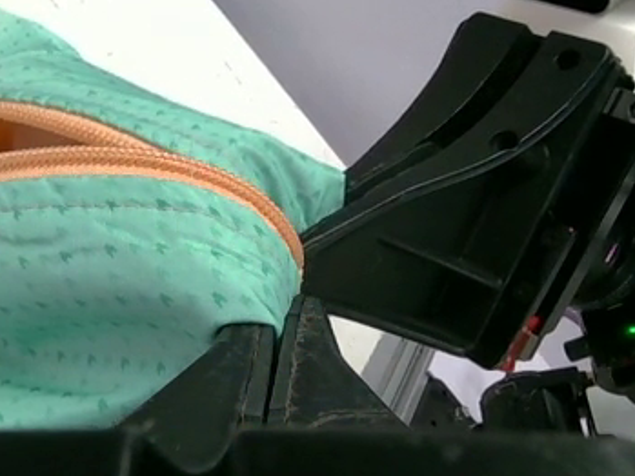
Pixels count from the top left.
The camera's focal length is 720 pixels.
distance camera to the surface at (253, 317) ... 0.124 m
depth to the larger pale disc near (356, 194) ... can't see any larger pale disc
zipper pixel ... (71, 162)
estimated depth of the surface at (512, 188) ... 0.213 m
